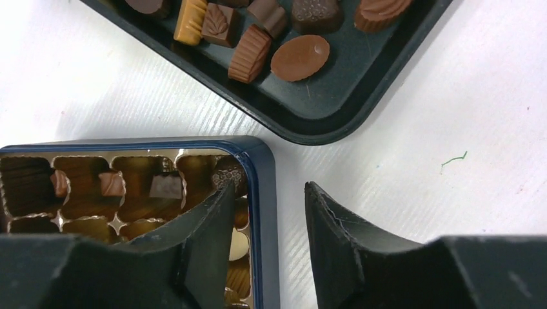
How should I move, left or right, to get my gripper in line with the black tray seen at (314, 109)?

right

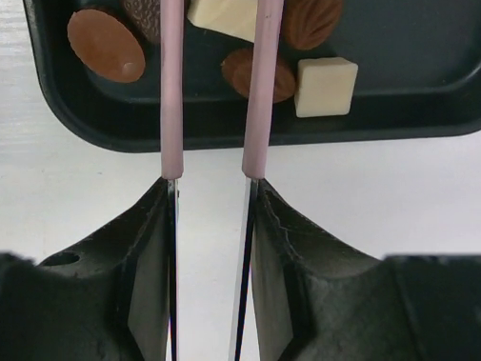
How should I move, left or right, to get my gripper in line with the chocolate seen at (314, 1)?

right

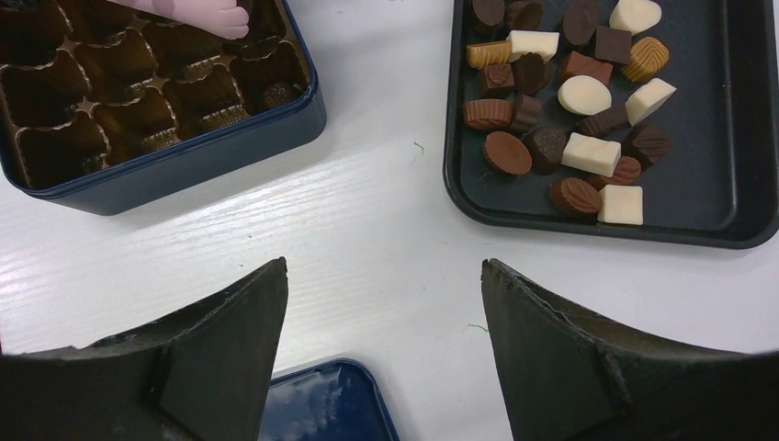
How should I move, left or right, to get my gripper in line with the chocolate seen at (507, 153)?

right

